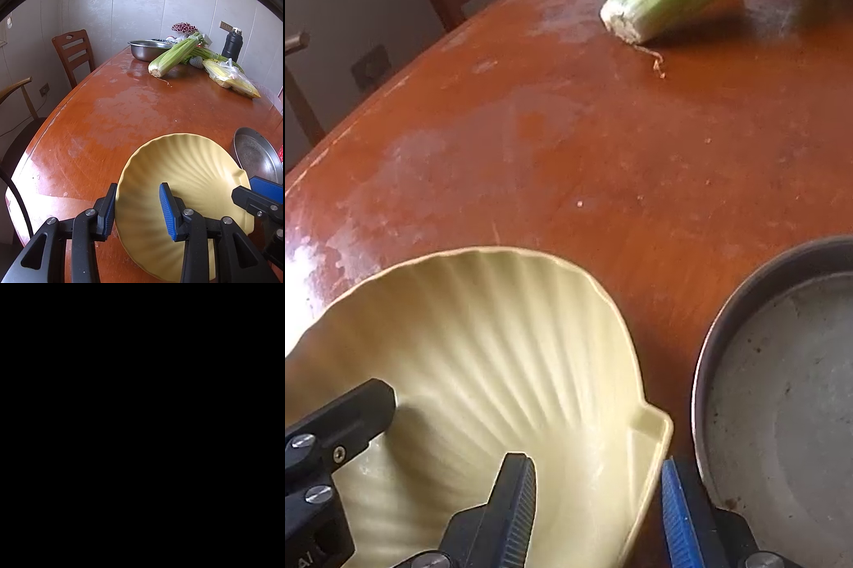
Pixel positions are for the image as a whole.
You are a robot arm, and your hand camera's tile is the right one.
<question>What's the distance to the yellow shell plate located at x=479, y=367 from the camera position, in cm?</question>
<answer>17.2 cm.</answer>
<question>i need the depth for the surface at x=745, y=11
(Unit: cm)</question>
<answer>34.7 cm.</answer>
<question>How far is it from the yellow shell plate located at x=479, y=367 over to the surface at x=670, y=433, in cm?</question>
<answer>7.5 cm.</answer>
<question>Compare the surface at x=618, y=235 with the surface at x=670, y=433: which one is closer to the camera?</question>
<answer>The surface at x=670, y=433.</answer>
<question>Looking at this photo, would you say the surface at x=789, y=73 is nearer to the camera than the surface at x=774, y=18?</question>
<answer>Yes.</answer>
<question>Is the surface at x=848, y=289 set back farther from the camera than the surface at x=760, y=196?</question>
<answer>No.</answer>
